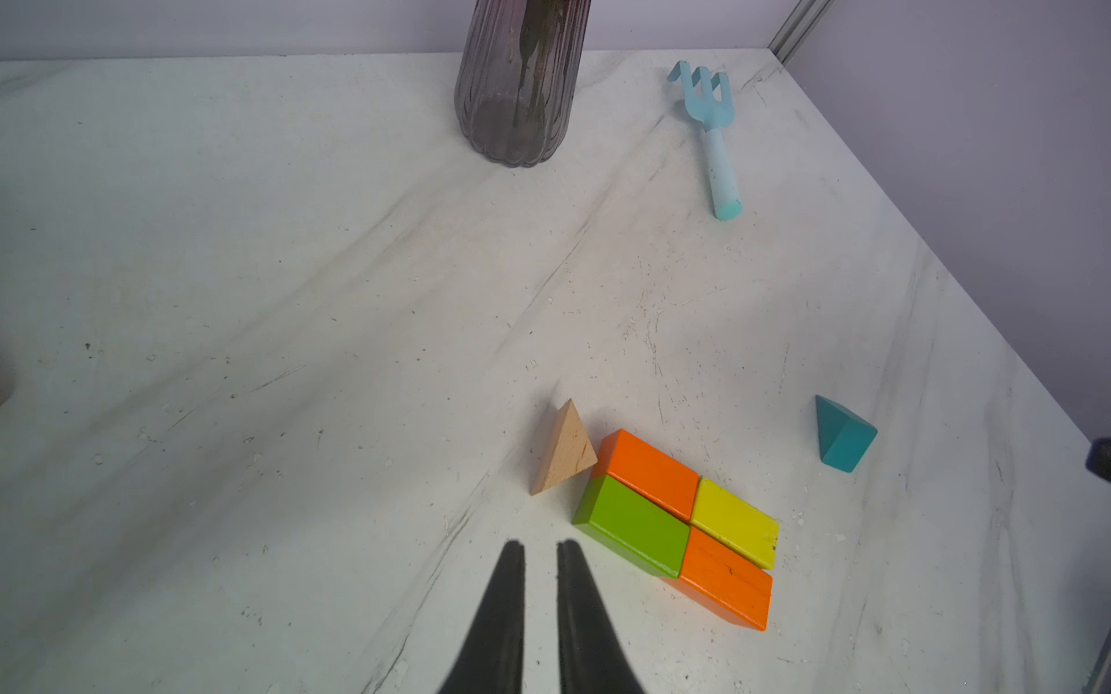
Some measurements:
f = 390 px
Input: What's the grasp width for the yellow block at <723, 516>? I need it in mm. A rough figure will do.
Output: Approximately 29 mm
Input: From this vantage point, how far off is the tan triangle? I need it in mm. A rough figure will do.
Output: Approximately 236 mm
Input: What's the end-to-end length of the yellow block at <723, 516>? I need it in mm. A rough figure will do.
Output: Approximately 60 mm
